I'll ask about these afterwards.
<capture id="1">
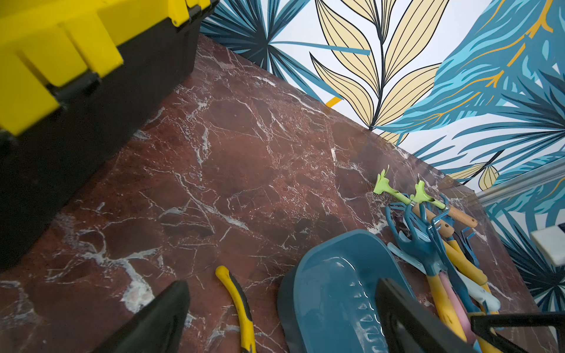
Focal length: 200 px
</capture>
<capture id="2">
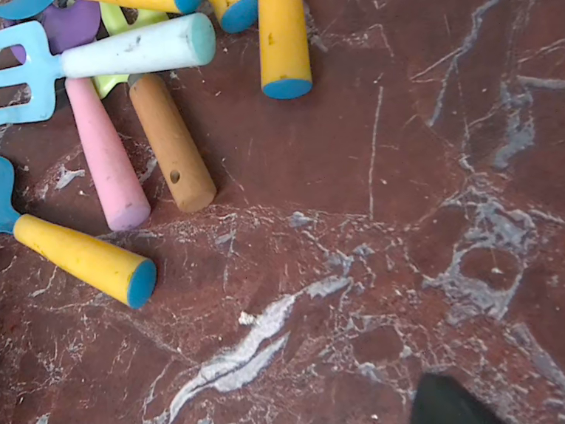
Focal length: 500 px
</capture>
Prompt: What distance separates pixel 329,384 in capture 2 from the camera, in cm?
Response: 25.7

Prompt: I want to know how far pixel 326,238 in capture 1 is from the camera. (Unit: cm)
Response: 31.0

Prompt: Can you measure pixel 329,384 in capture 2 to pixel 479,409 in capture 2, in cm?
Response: 16.6

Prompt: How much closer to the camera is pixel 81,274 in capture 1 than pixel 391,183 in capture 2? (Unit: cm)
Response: 8.3

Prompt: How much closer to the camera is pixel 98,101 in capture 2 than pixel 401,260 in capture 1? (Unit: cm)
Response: 6.9

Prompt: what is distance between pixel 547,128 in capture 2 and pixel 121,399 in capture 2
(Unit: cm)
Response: 24.7

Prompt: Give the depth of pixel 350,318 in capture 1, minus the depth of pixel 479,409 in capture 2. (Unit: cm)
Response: 16.3

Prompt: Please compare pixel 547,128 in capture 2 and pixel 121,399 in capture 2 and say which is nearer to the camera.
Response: pixel 547,128 in capture 2

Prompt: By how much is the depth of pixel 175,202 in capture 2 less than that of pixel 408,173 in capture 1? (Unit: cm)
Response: 28.2

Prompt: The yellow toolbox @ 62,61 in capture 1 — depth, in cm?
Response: 10.6

